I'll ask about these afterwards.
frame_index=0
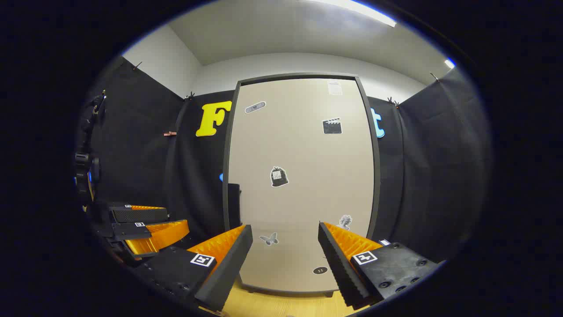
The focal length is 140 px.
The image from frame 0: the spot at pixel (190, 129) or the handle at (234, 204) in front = the handle at (234, 204)
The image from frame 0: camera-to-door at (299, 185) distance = 31 cm
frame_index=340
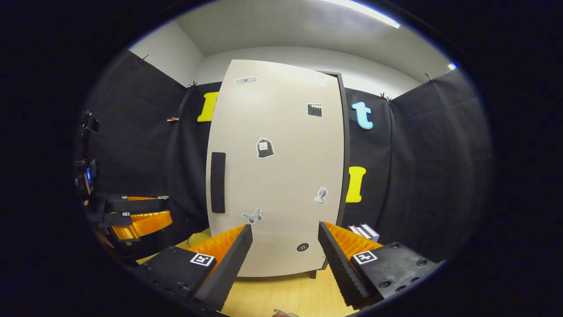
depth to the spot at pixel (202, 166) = 87 cm
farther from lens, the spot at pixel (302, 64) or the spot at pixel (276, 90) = the spot at pixel (302, 64)
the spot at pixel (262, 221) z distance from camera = 35 cm
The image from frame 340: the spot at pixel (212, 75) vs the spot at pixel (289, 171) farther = the spot at pixel (212, 75)
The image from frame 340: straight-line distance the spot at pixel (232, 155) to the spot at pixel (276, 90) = 25 cm
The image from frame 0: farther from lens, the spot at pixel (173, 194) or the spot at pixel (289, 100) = the spot at pixel (173, 194)
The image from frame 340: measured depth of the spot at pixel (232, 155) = 34 cm
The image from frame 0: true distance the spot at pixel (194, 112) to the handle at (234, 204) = 115 cm
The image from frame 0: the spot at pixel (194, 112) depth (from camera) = 102 cm
